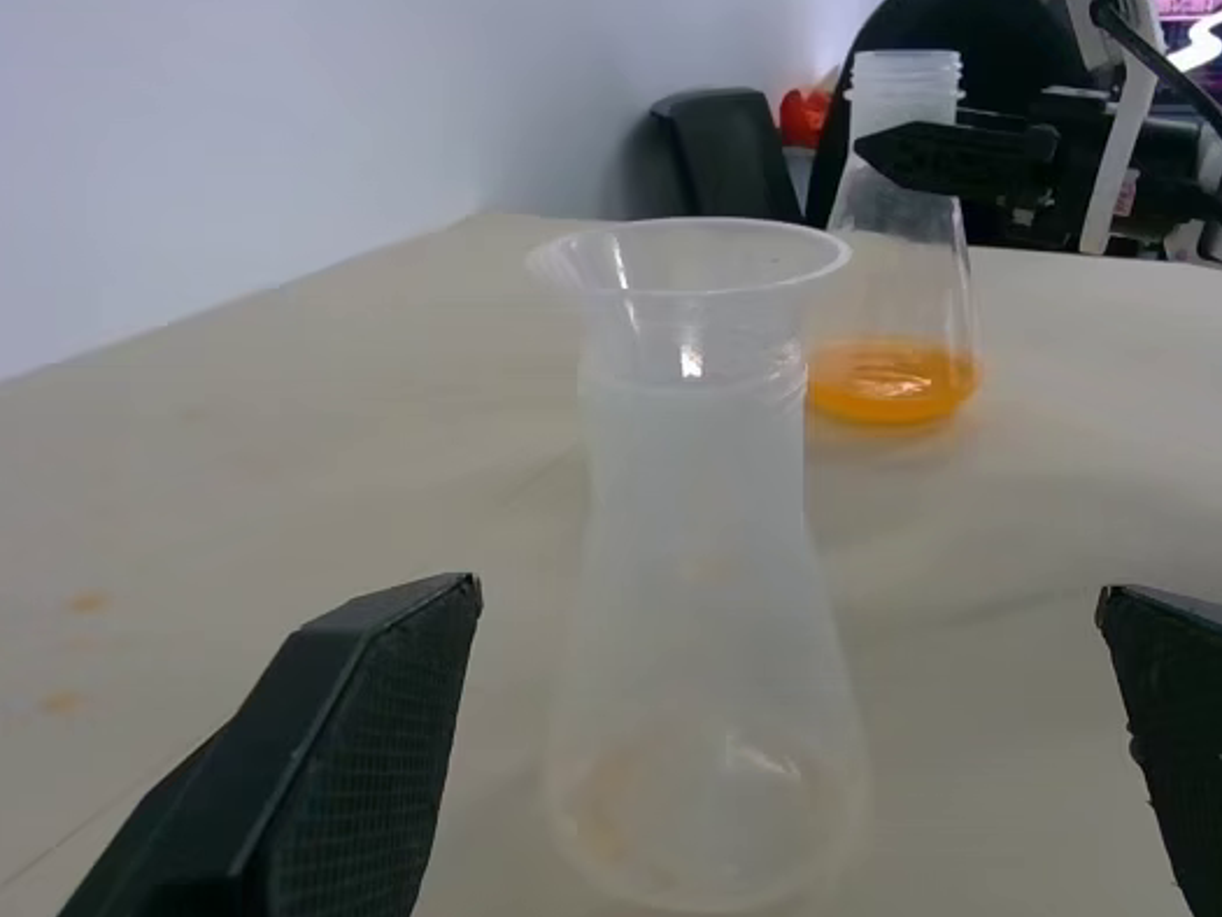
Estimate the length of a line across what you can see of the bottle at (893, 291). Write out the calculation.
True size ≈ 16.3 cm
Edge pixels: (893, 52), (893, 422)
Apparent size = 422 − 52 = 370 px
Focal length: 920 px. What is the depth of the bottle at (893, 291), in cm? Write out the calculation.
Distance from the camera = focal length × true size / apparent size = 920 × 16.3 / 370 = 40.5 cm
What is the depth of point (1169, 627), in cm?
8.7
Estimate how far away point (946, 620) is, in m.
0.31
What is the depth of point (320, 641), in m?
0.07
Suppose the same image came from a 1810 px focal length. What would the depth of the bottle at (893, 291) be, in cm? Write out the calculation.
Distance from the camera = focal length × true size / apparent size = 1810 × 16.3 / 370 = 79.7 cm
